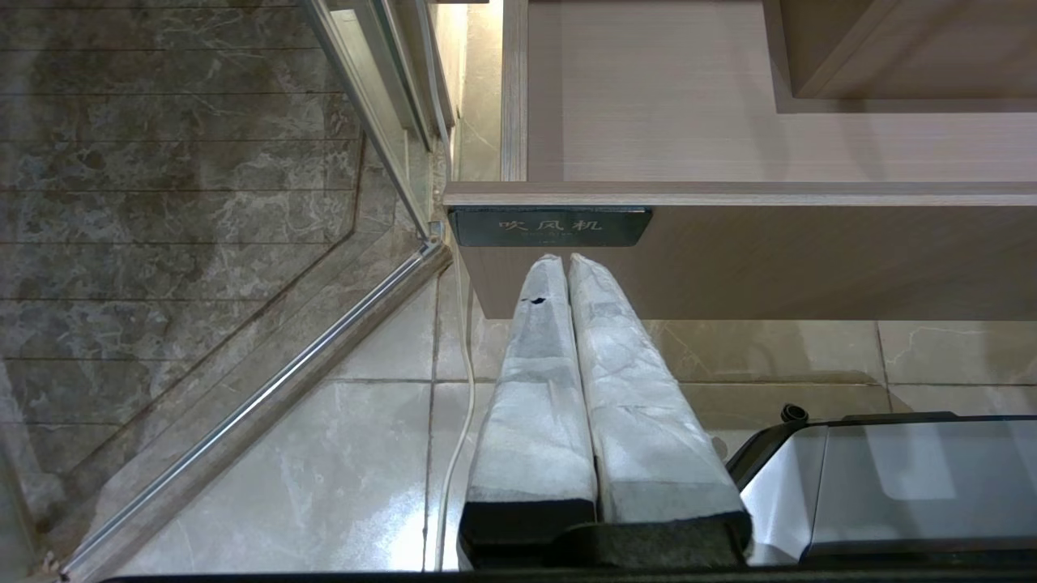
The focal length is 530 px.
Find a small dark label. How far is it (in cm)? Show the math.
Pixel: (488, 225)
Edges: (453, 226), (646, 226)
Span in pixels = 646 - 453 = 193 px
Physical span: about 9.9 cm
Distance = focal length * physical span / span in pixels = 530 * 9.9 / 193 = 27.2 cm
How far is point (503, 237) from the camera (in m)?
0.281
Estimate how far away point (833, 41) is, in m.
0.411
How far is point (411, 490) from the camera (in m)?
0.623
